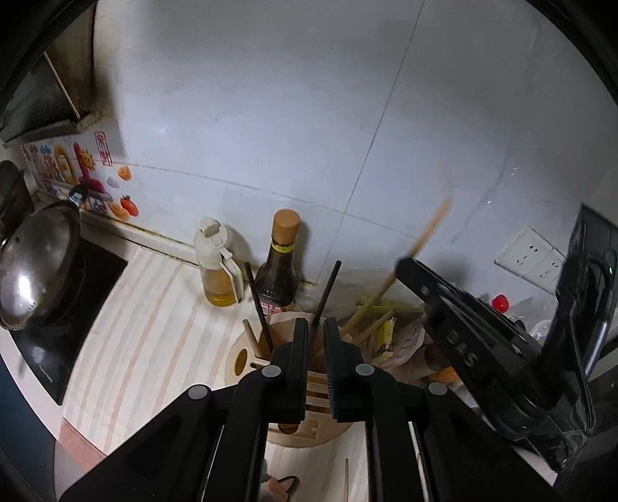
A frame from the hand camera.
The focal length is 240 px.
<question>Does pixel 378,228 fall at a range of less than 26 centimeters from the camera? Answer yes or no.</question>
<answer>no</answer>
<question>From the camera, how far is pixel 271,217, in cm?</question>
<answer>roughly 35.4 centimeters</answer>
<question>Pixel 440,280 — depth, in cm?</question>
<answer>roughly 14.5 centimeters</answer>
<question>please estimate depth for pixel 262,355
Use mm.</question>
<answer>roughly 217 millimeters</answer>
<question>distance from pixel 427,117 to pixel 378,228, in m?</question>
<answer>roughly 0.171 meters</answer>
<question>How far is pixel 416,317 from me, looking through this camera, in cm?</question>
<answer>roughly 34.5 centimeters</answer>
